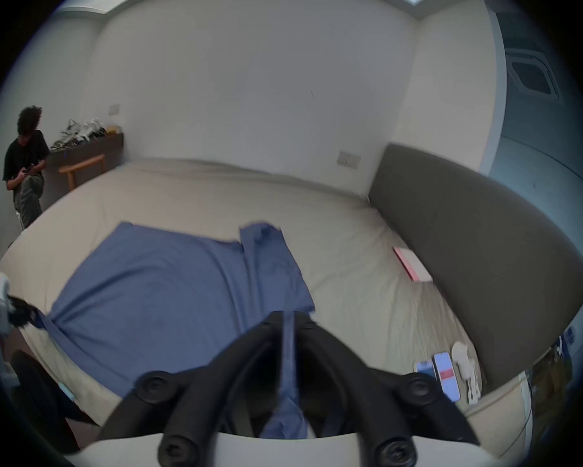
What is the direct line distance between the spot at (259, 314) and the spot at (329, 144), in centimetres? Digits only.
123.0

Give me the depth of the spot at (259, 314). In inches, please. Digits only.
14.9

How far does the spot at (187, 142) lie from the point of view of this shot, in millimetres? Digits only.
1159

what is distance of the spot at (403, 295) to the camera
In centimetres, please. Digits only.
53.1

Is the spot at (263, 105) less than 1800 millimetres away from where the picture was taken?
Yes.

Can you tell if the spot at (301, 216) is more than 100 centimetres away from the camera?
No.

